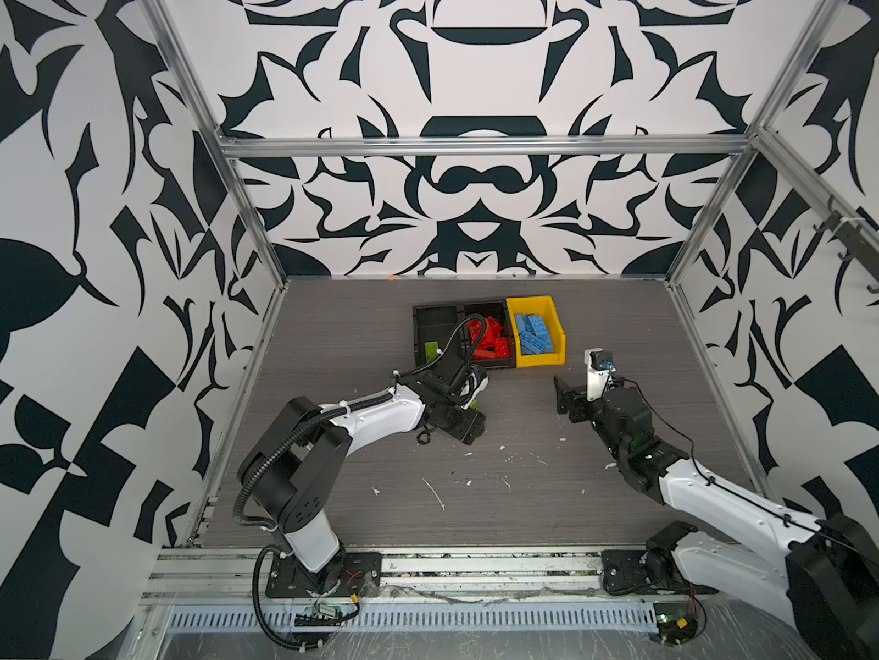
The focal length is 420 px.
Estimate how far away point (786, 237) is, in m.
0.87
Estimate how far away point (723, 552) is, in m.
0.59
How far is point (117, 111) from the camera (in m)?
0.70
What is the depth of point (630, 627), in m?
0.71
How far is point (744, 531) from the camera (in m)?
0.50
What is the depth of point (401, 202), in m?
1.09
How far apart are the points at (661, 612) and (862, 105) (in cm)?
93.8
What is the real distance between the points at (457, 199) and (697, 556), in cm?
88.9
